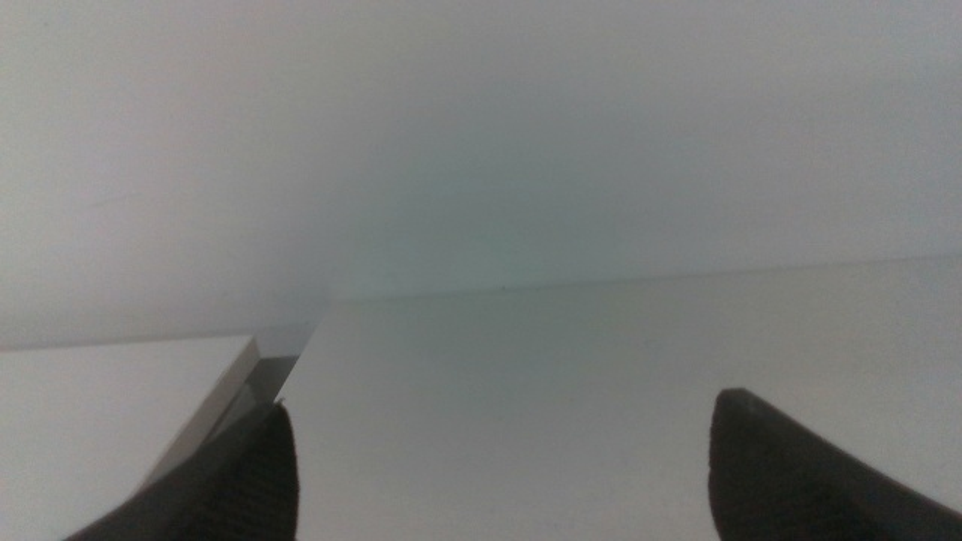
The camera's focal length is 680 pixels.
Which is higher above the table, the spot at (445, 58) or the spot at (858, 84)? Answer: the spot at (445, 58)
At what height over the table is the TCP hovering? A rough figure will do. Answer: roughly 20 centimetres
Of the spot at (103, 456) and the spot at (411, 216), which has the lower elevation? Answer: the spot at (103, 456)
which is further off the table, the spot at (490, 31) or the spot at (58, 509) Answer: the spot at (490, 31)
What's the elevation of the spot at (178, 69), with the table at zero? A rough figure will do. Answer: roughly 23 centimetres
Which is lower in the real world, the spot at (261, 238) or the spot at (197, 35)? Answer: the spot at (261, 238)
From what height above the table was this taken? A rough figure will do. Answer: roughly 27 centimetres
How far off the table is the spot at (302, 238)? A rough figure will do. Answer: roughly 7 centimetres
